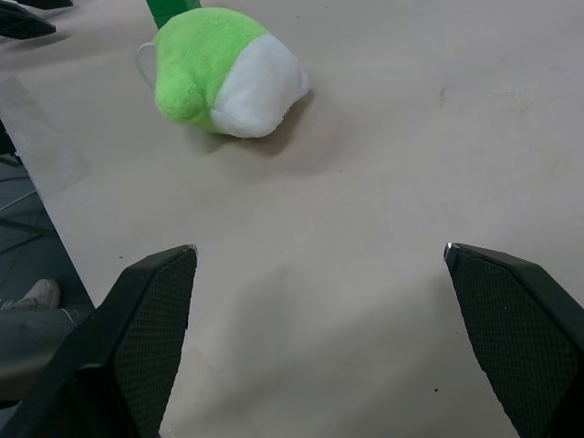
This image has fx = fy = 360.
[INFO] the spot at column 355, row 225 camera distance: 14.5cm
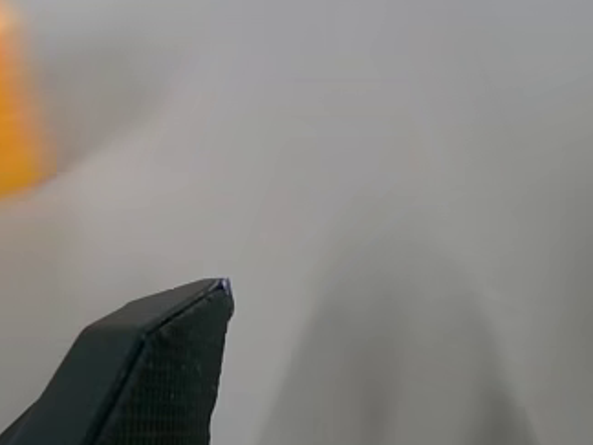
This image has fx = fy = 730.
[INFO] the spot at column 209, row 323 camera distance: 9.5cm
